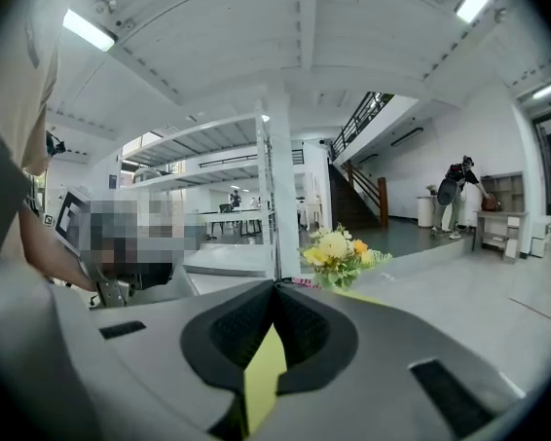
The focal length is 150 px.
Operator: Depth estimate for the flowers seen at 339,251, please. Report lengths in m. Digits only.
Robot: 0.32
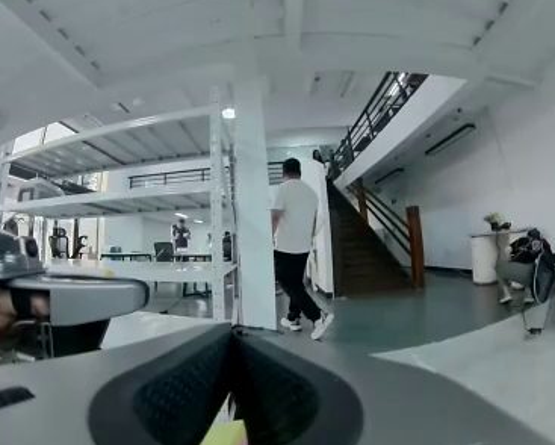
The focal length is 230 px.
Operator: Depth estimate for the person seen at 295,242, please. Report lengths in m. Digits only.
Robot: 2.14
